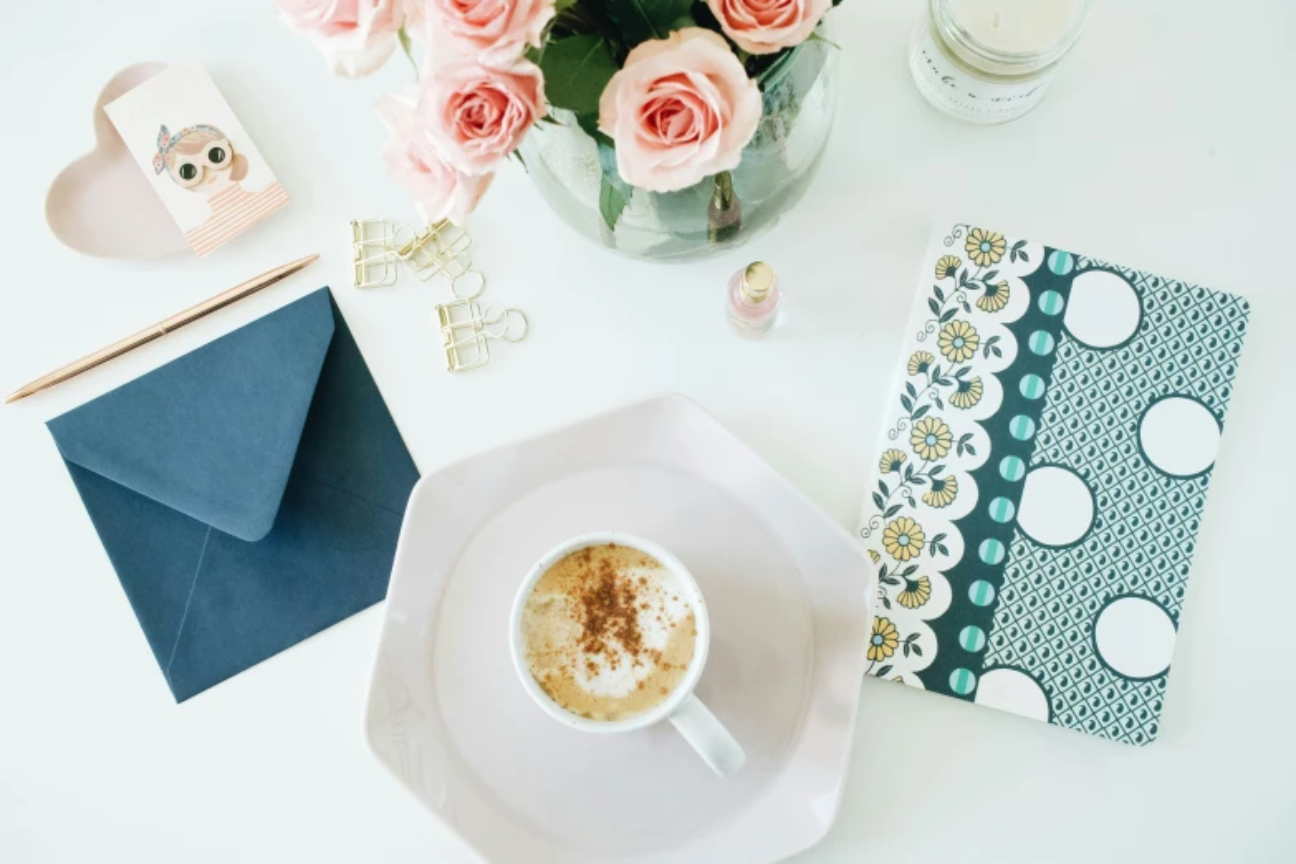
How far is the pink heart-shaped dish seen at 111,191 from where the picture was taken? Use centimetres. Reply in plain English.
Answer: Along the camera's viewing axis, the pink heart-shaped dish seen at 111,191 is 60.1cm out.
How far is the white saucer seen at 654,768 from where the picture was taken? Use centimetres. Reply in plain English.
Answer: Along the camera's viewing axis, the white saucer seen at 654,768 is 55.6cm out.
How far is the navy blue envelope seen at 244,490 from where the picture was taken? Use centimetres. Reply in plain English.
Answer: Along the camera's viewing axis, the navy blue envelope seen at 244,490 is 57.4cm out.
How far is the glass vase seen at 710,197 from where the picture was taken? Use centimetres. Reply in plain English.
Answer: Along the camera's viewing axis, the glass vase seen at 710,197 is 50.8cm out.
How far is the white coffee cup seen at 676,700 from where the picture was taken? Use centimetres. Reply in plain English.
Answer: Along the camera's viewing axis, the white coffee cup seen at 676,700 is 50.1cm out.
